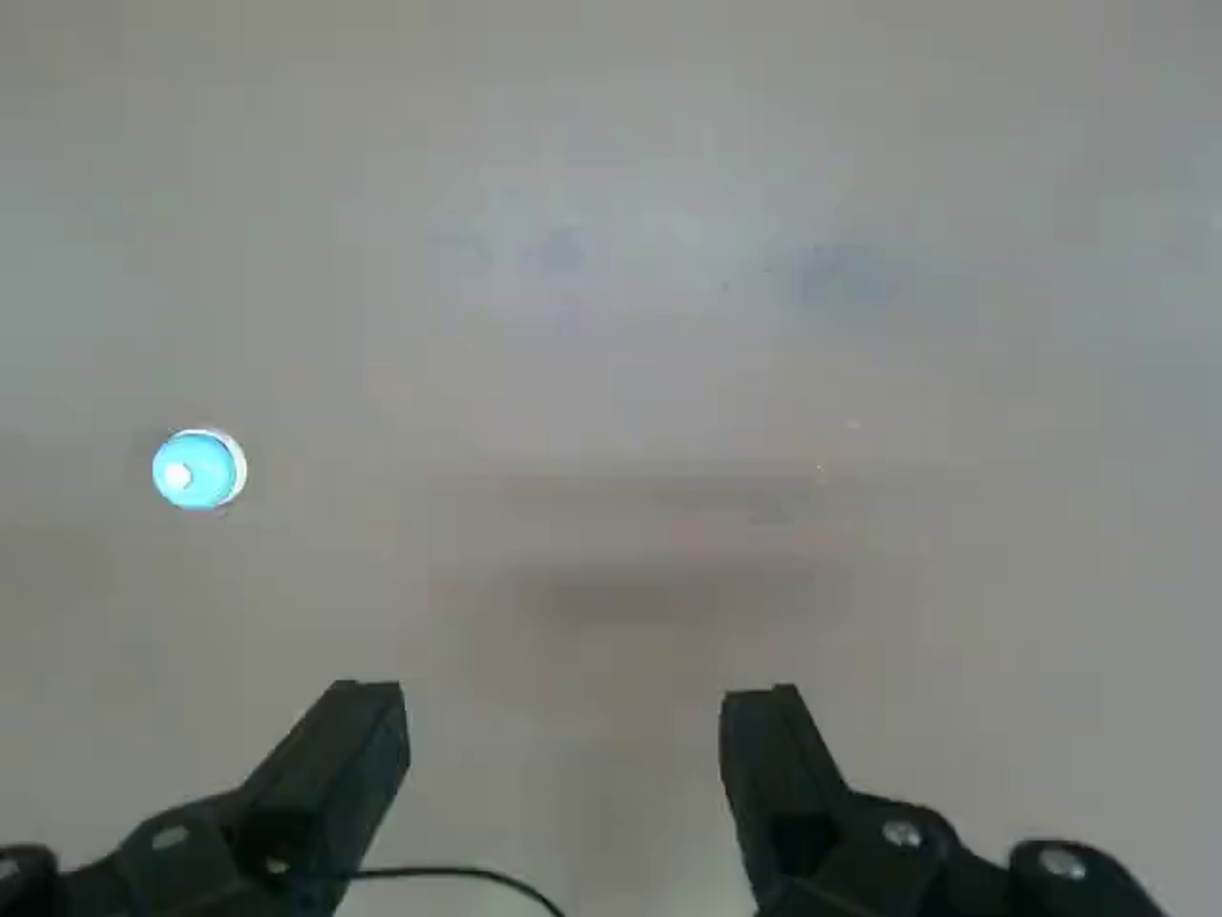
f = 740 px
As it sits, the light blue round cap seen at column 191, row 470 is 3.7 centimetres tall.
